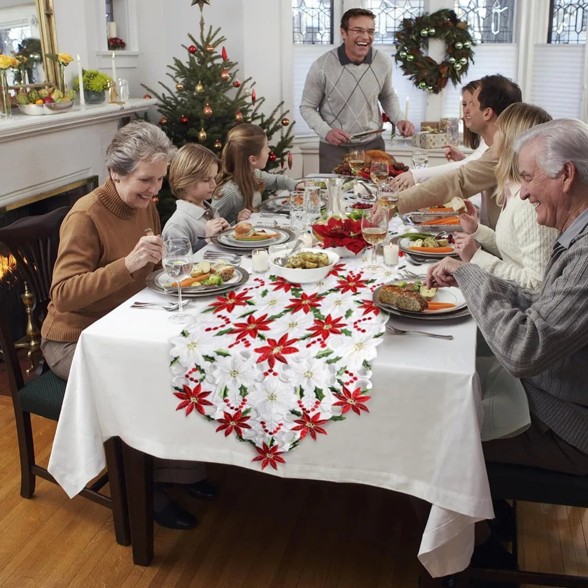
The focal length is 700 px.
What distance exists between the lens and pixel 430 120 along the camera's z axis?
5797mm

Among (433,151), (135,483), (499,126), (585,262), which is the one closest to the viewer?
(585,262)

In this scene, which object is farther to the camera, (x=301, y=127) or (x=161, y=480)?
(x=301, y=127)

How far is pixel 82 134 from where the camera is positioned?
3.96 meters

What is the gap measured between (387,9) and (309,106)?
134 centimetres

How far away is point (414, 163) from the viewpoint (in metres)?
3.41

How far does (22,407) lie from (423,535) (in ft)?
4.14

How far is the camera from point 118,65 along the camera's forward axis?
15.4 feet

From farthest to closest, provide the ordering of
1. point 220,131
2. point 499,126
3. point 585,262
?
point 220,131, point 499,126, point 585,262

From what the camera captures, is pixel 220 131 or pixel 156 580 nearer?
pixel 156 580

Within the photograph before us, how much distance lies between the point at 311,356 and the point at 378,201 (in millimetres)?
889

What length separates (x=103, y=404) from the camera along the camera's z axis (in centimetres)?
182

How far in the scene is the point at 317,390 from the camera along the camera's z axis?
161 centimetres

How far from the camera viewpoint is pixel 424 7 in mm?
5559

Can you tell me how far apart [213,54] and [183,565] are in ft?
12.9

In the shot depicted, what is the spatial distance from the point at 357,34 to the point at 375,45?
1009mm

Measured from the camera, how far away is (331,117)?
16.6 feet

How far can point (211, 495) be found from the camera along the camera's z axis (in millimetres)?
2348

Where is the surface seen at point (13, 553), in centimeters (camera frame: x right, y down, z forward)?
(-85, 78, 210)

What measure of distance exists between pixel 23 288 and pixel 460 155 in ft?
7.64

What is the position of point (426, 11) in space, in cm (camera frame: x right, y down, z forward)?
(105, -224, 551)

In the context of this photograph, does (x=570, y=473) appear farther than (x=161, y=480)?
No

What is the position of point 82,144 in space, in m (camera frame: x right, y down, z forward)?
(-1.21, -0.85, 3.98)
